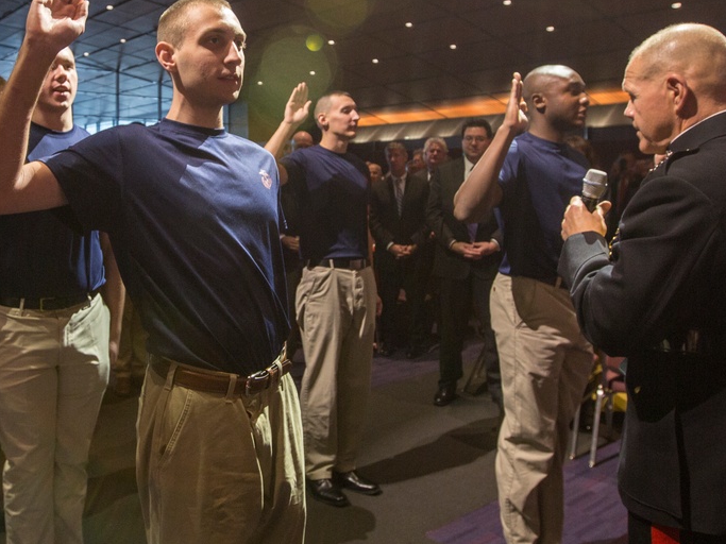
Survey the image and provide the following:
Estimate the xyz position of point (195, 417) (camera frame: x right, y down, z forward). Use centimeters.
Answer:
(-35, 30, 131)

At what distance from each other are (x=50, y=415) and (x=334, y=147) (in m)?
1.84

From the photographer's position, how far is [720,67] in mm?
1377

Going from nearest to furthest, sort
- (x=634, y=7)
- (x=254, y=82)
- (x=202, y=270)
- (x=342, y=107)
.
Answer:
(x=202, y=270), (x=342, y=107), (x=634, y=7), (x=254, y=82)

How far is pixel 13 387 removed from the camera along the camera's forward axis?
6.30 ft

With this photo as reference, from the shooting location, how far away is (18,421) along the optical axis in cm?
192

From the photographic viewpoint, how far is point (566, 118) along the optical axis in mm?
2410

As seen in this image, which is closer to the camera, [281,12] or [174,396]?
[174,396]

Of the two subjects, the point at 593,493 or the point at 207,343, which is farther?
the point at 593,493

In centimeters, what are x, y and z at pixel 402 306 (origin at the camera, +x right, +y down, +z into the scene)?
(38, 34, 650)

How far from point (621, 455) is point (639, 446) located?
10cm

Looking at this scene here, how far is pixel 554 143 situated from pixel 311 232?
121cm

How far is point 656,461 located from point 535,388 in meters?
0.93

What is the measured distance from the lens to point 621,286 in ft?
4.37

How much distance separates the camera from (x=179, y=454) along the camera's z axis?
4.31 ft

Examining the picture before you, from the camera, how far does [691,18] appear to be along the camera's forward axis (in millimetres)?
10393

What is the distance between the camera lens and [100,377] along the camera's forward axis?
2113 millimetres

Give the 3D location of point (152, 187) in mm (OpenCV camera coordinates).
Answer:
(-431, -173, 1295)

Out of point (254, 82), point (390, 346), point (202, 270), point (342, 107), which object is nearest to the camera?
point (202, 270)

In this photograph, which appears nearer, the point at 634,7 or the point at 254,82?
the point at 634,7

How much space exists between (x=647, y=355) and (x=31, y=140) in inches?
71.2

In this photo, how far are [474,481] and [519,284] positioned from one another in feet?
4.60

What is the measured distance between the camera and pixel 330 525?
2.79m
